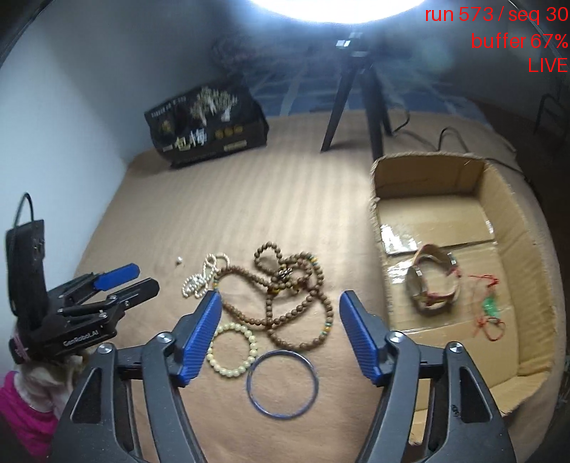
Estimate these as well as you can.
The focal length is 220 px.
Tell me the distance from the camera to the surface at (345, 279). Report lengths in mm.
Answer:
Approx. 214 mm
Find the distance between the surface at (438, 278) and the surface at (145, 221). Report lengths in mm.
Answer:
Approx. 473 mm
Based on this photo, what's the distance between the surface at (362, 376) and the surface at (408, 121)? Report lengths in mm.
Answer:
Approx. 423 mm
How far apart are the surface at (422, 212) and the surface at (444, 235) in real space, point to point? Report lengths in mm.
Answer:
Approx. 39 mm
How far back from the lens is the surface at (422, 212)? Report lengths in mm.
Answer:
Approx. 219 mm
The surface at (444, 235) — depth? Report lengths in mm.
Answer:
Approx. 195 mm
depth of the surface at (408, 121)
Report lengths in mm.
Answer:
Approx. 327 mm
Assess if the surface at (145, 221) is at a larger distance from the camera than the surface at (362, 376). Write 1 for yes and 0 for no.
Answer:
1
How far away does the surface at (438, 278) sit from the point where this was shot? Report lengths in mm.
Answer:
Approx. 177 mm
